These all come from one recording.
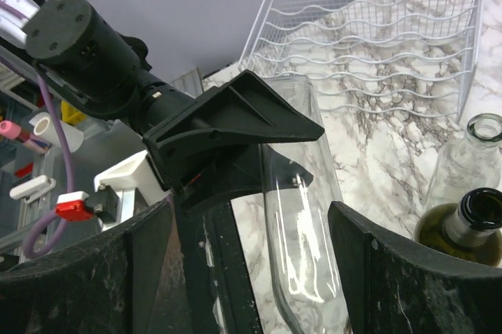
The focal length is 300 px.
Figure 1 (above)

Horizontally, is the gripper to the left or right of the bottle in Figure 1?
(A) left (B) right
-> (A)
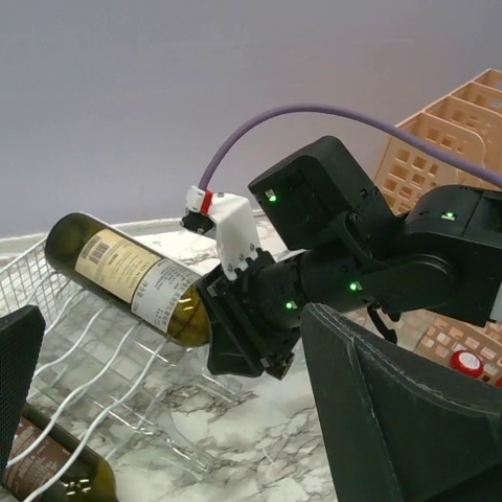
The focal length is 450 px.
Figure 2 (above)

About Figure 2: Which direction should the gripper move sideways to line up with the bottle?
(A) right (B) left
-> (B)
